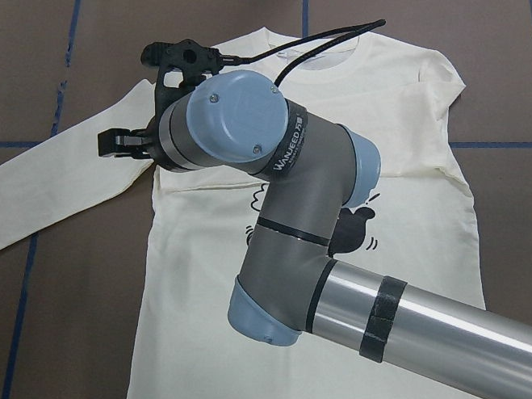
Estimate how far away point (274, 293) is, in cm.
52.2
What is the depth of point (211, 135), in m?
0.46
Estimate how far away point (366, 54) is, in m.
0.95
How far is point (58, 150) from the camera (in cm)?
88.9
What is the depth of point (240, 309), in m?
0.53
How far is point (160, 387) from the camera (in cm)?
76.4
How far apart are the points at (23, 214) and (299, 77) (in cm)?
47.7
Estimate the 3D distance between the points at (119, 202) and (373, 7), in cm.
54.8
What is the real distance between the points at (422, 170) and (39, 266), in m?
0.59
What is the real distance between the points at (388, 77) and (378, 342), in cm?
55.9
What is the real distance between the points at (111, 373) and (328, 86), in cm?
54.7
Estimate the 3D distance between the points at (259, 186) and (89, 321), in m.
0.31
